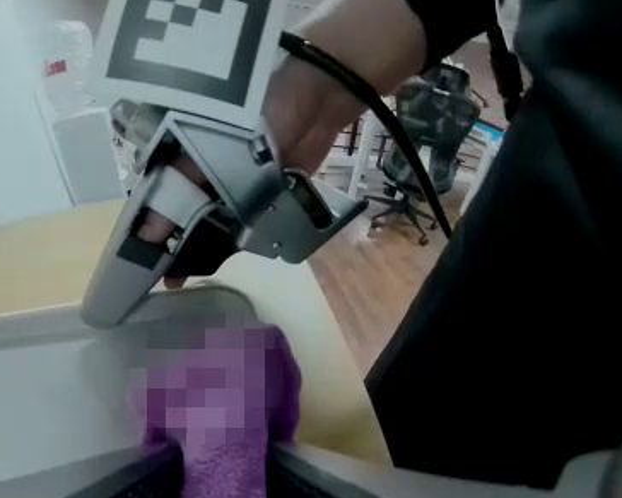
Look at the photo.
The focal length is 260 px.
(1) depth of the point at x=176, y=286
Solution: 15.3 centimeters
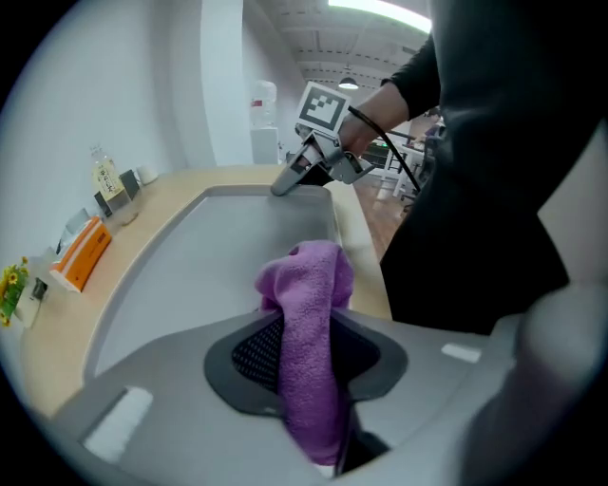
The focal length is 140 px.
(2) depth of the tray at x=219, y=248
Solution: 17.1 centimeters
